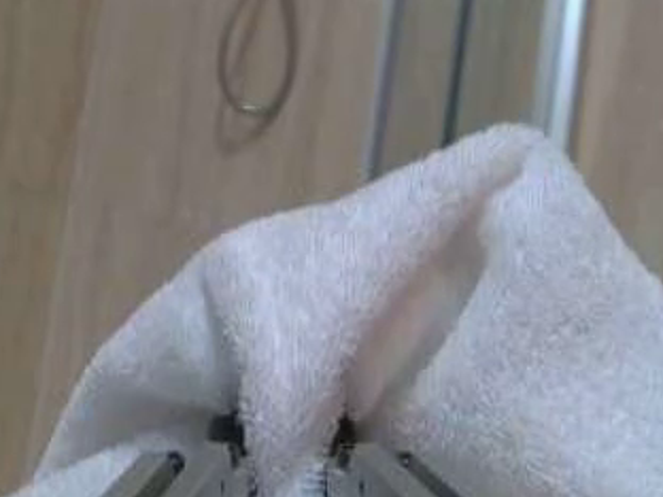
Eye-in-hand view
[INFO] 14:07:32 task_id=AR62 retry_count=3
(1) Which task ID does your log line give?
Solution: The task ID in the log line is AR62.
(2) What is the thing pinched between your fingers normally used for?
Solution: Drying or wiping things
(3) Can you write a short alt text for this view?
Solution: Gripper holding white fabric
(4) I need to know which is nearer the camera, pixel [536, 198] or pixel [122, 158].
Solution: pixel [536, 198]
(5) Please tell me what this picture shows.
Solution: A white, fluffy towel is bunched up in the gripper's jaws, with a light wood-look surface, a thin loop and some metallic strips behind it.
